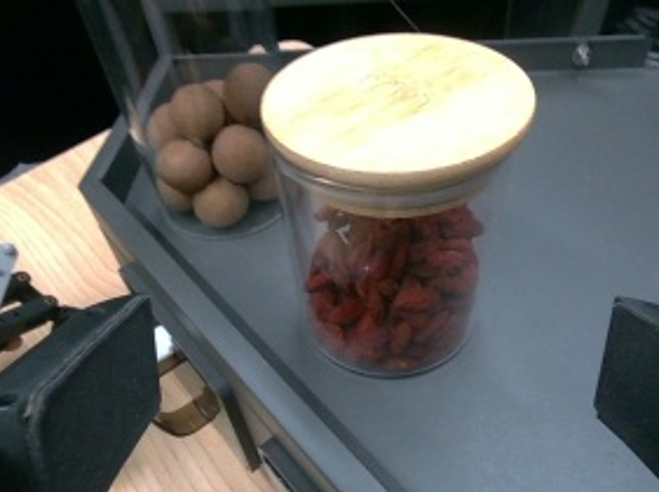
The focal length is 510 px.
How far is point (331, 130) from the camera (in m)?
0.118
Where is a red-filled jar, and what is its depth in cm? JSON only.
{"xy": [397, 235], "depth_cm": 12.5}
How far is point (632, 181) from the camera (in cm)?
22.6
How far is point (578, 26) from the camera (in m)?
0.277
